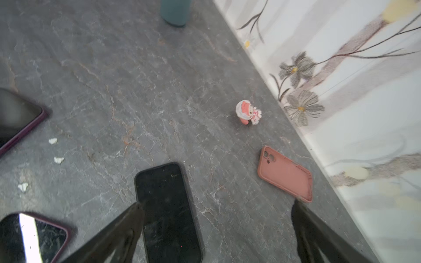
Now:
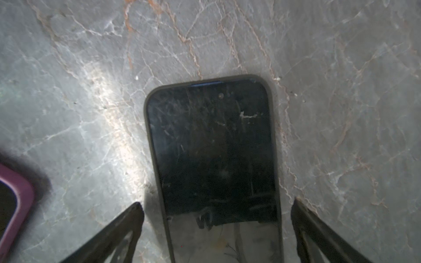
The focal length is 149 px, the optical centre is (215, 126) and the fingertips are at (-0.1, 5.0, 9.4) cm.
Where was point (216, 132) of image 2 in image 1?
[163, 183]
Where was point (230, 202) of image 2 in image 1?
[171, 213]
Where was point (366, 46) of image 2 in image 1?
[211, 147]
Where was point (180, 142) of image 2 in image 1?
[148, 190]
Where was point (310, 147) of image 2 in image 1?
[201, 184]
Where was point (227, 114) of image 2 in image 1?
[166, 176]
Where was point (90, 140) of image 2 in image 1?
[104, 201]
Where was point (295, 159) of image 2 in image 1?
[196, 190]
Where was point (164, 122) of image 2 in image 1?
[142, 184]
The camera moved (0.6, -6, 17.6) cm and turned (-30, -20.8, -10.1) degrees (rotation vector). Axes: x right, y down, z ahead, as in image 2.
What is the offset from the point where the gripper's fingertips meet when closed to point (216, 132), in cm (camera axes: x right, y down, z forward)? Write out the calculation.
Same point in image 1: (163, 183)
Lens distortion: small, but non-square pixels can throw off triangulation
Depth ≈ 8.8 cm
Right of the camera = (x - centre x) * depth / focal length = (216 - 215) * 8.8 / 149 = 0.1 cm
Down from the camera = (y - centre y) * depth / focal length = (132 - 126) * 8.8 / 149 = 0.4 cm
Offset = (right, down, depth) - fingertips = (0.1, 0.4, 8.8) - (-0.1, 5.0, 9.4) = (0.2, -4.6, -0.6) cm
Between the fingers? no
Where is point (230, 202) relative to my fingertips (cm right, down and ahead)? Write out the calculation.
Same point in image 1: (171, 213)
Lens distortion: small, but non-square pixels can throw off triangulation
Depth ≈ 9.4 cm
Right of the camera ≈ 0.9 cm
Down from the camera ≈ 4.5 cm
Offset = (right, down, depth) - fingertips = (0.9, 4.5, 9.4) - (-0.1, 5.0, 9.4) = (1.0, -0.5, 0.0) cm
Between the fingers? yes
